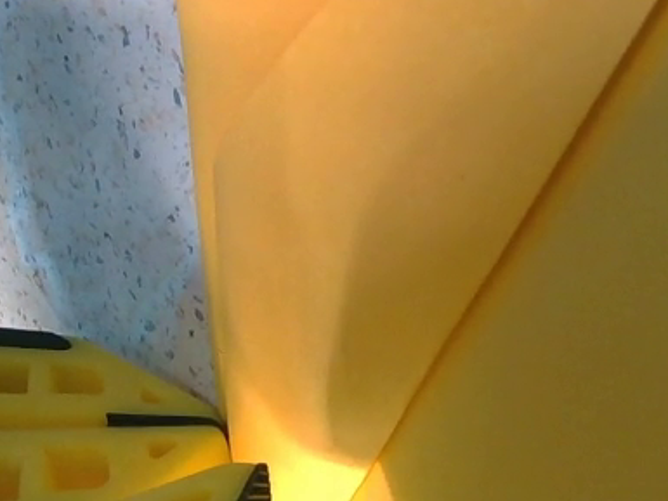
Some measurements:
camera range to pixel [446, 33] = 0.072 meters
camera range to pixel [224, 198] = 0.107 meters
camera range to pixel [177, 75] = 0.113 meters
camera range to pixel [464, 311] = 0.081 meters
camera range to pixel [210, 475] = 0.084 meters
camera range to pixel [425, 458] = 0.089 meters
